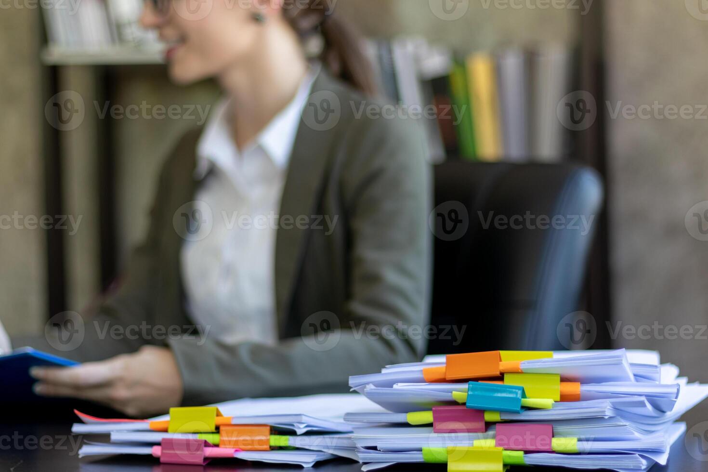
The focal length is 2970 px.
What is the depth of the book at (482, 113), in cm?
454.1
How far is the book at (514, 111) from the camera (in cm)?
453.7
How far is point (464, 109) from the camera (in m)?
4.599
